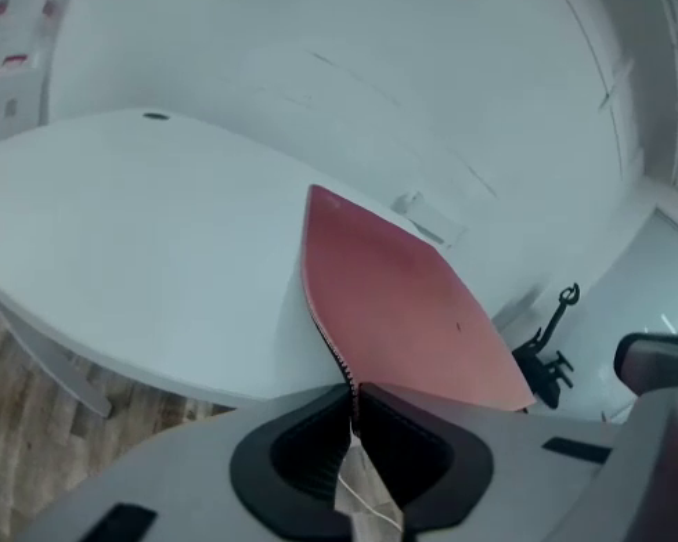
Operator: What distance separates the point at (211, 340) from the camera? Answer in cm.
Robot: 11.1
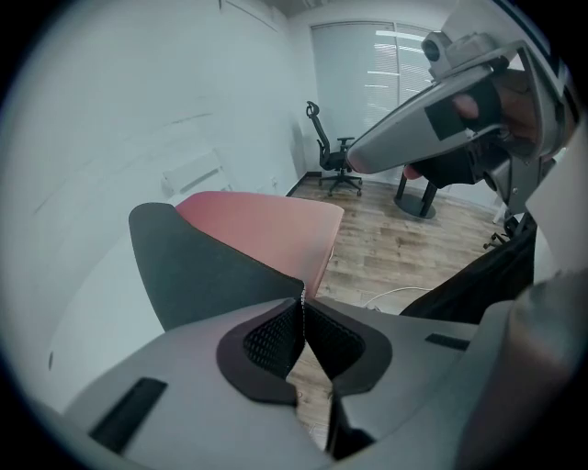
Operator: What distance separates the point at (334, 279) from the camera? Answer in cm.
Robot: 88.6
